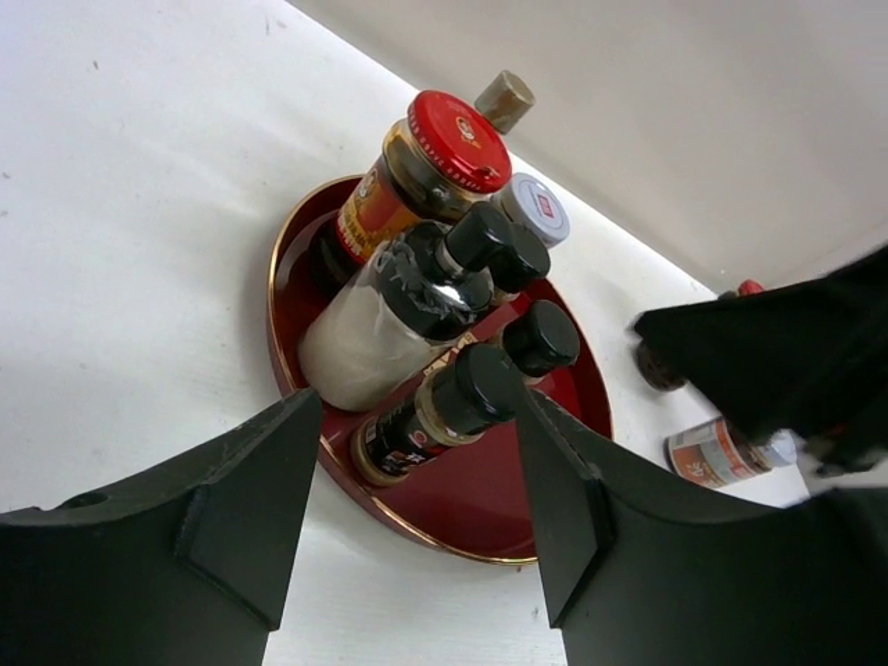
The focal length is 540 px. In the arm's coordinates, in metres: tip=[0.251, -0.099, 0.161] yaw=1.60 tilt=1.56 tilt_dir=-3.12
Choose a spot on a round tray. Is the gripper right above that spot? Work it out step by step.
Round tray: at (461, 505)
Where the gripper would land: (220, 545)
Error right in the picture ≈ 0.138 m
Error up in the picture ≈ 0.051 m
Picture right, in the arm's axes = (cos(yaw), sin(yaw)) = (cos(1.60), sin(1.60)) = (-0.029, 1.000)
Picture up, in the arm's axes = (-sin(yaw), cos(yaw)) = (-1.000, -0.029)
Move = error right · picture right + error up · picture up = 0.138 · (-0.029, 1.000) + 0.051 · (-1.000, -0.029) = (-0.055, 0.137) m
New position = tip + move = (0.251, -0.099) + (-0.055, 0.137) = (0.196, 0.038) m
Length of the move = √((-0.055)² + 0.137²) = 0.148 m
Lined up (within 0.02 m)? 0.148 ≥ 0.02, so no
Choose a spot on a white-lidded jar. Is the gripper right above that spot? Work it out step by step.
White-lidded jar: at (525, 200)
Where the gripper would land: (220, 545)
Error right in the picture ≈ 0.120 m
Error up in the picture ≈ 0.236 m
Picture right, in the arm's axes = (cos(yaw), sin(yaw)) = (cos(1.60), sin(1.60)) = (-0.029, 1.000)
Picture up, in the arm's axes = (-sin(yaw), cos(yaw)) = (-1.000, -0.029)
Move = error right · picture right + error up · picture up = 0.120 · (-0.029, 1.000) + 0.236 · (-1.000, -0.029) = (-0.239, 0.113) m
New position = tip + move = (0.251, -0.099) + (-0.239, 0.113) = (0.012, 0.014) m
Length of the move = √((-0.239)² + 0.113²) = 0.264 m
Lined up (within 0.02 m)? 0.264 ≥ 0.02, so no
